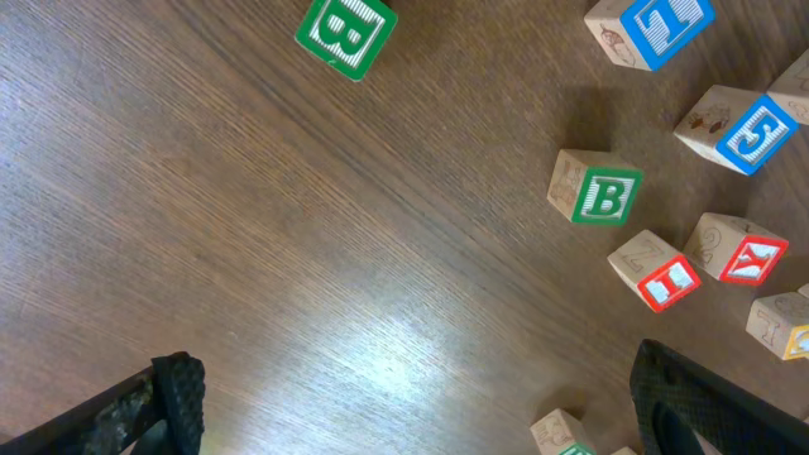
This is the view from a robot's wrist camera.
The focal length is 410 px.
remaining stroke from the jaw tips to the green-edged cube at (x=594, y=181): 116 millimetres.
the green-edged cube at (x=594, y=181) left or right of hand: Right.
